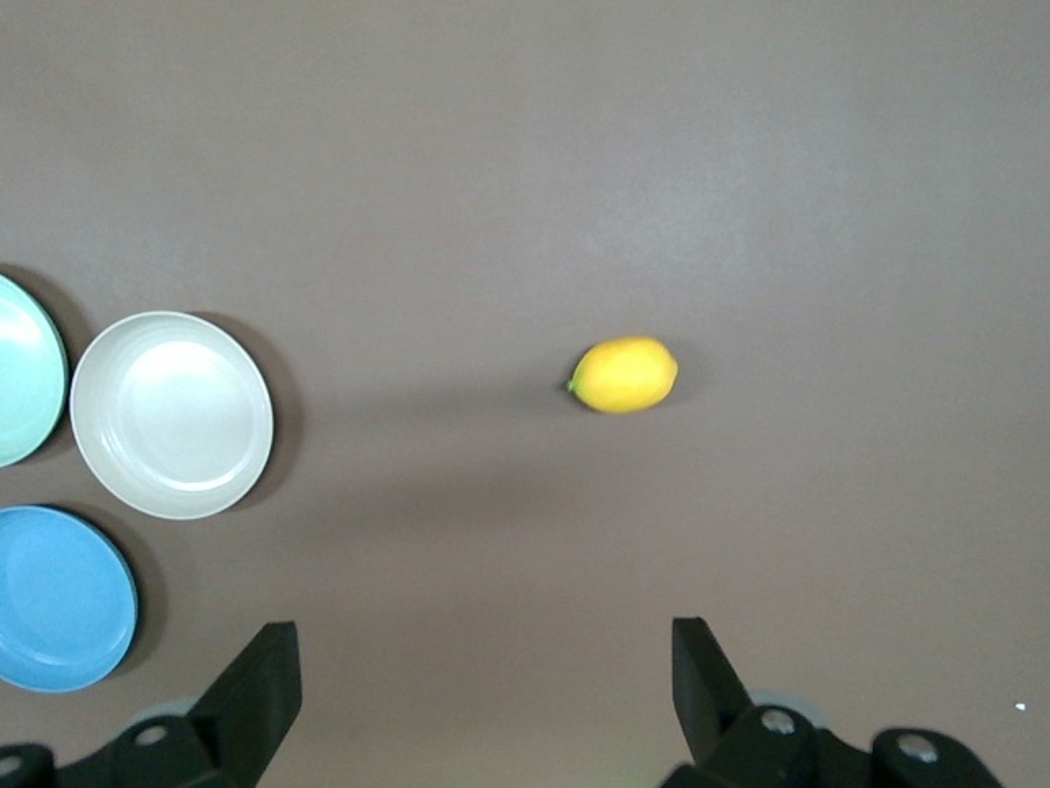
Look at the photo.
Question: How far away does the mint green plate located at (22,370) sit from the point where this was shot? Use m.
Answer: The camera is separated from the mint green plate located at (22,370) by 0.613 m.

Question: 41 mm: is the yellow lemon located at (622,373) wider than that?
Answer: Yes.

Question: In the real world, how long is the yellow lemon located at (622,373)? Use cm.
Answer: End to end, the yellow lemon located at (622,373) spans about 9.5 cm.

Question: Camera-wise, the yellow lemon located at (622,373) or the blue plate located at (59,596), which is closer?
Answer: Looking at the yellow lemon located at (622,373) and the blue plate located at (59,596), what sits nearer the lens is the yellow lemon.

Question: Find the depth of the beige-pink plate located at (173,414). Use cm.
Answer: Along the camera's viewing axis, the beige-pink plate located at (173,414) is 60.6 cm out.

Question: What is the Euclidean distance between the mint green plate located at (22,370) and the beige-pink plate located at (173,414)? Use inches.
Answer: Taking depth into account, the mint green plate located at (22,370) and the beige-pink plate located at (173,414) are 6.2 in apart.

